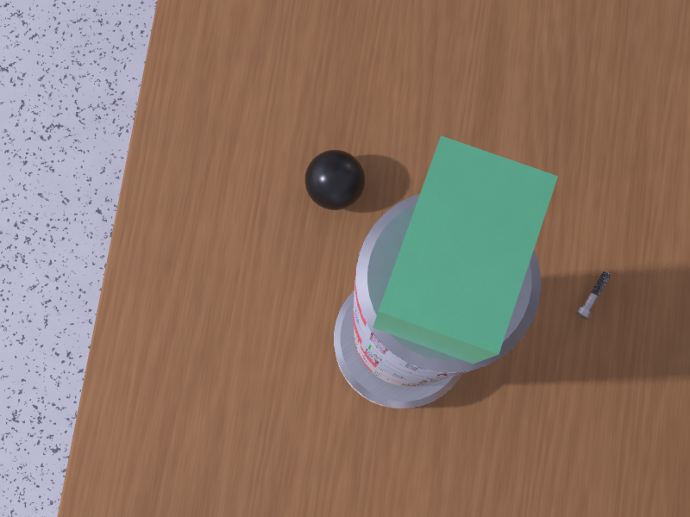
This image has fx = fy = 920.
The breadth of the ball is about 1.5 inches.
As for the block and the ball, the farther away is the ball.
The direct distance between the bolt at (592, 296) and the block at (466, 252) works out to 13.8 inches.
